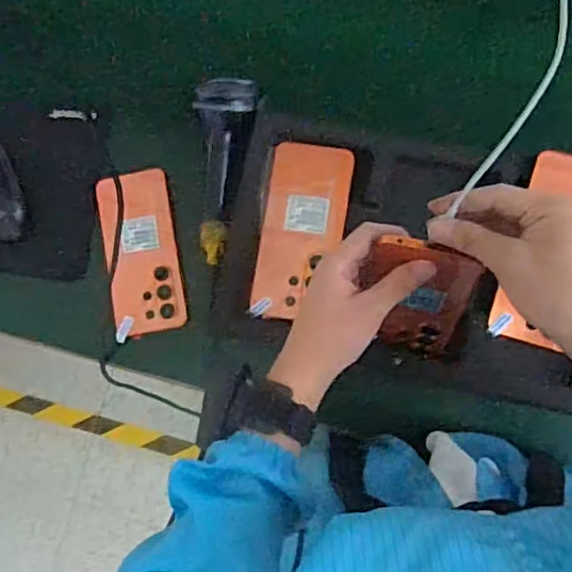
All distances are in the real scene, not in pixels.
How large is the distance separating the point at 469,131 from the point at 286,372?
0.264 meters

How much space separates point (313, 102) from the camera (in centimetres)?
60.9

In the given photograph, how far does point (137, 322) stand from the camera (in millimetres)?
654

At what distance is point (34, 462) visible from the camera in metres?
1.344

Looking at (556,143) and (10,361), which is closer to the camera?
(556,143)

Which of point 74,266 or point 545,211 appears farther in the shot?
point 74,266

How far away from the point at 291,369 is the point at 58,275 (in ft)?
1.091

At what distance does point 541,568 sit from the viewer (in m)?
0.298

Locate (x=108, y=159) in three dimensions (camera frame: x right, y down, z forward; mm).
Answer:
(-190, -136, 672)

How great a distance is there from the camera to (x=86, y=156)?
0.673m

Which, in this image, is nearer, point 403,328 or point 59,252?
point 403,328

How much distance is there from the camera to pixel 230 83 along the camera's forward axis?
614 millimetres

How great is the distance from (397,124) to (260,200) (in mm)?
148

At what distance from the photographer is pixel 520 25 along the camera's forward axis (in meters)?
0.503

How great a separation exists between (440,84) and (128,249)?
349 mm

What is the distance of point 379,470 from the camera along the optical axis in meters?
0.517

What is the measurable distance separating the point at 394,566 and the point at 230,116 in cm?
44.2

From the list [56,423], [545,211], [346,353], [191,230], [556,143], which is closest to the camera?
[545,211]

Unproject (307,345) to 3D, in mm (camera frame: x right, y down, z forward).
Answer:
(15, 43, 462)

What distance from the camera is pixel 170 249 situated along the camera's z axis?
659 millimetres

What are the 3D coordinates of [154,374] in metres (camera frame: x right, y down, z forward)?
(-0.136, 0.091, 0.654)

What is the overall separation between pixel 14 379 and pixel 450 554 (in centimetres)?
124.4

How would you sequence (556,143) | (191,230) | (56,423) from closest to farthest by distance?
1. (556,143)
2. (191,230)
3. (56,423)
